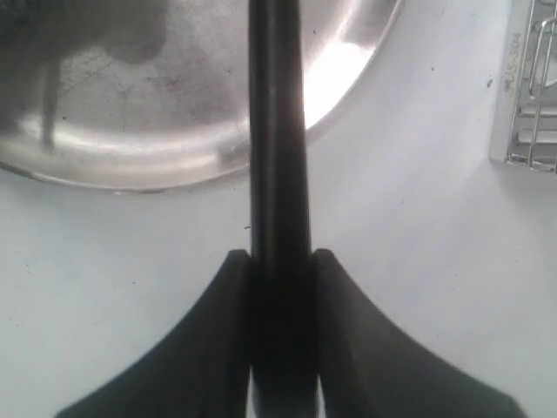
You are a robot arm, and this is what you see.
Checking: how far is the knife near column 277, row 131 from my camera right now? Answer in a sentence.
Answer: From where the picture was taken, the knife near column 277, row 131 is about 11.2 cm away.
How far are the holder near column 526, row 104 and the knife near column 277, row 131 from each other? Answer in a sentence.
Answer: A straight line from the holder near column 526, row 104 to the knife near column 277, row 131 would be 19.4 cm long.
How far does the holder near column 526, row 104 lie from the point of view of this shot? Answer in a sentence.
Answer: The distance from the camera to the holder near column 526, row 104 is 24.3 cm.
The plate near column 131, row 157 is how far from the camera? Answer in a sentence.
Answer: The camera's distance to the plate near column 131, row 157 comes out to 21.1 cm.
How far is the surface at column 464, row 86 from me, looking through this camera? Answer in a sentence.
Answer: The camera's distance to the surface at column 464, row 86 comes out to 24.0 cm.
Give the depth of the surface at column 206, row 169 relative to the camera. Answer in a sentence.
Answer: Judging by eye, the surface at column 206, row 169 is 21.8 cm from the camera.
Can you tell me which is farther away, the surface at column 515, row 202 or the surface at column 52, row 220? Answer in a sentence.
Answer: Comparing the surface at column 52, row 220 and the surface at column 515, row 202, the more distant object is the surface at column 515, row 202.
